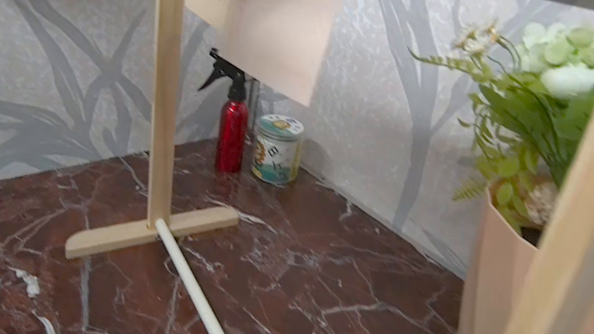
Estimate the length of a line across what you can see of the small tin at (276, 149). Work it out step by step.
Physical span ≈ 10.8 cm
Edges: (272, 183), (281, 115)
Apparent span = √((281 - 272)² + (183 - 115)²) = 69 px
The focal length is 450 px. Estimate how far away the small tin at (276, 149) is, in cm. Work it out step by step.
Distance = focal length · physical span / apparent span = 450 · 10.8 / 69 = 70.4 cm
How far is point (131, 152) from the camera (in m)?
0.834
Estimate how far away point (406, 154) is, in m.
0.698
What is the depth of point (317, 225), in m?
0.659
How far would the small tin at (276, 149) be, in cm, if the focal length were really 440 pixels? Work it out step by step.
Distance = focal length · physical span / apparent span = 440 · 10.8 / 69 = 68.9 cm
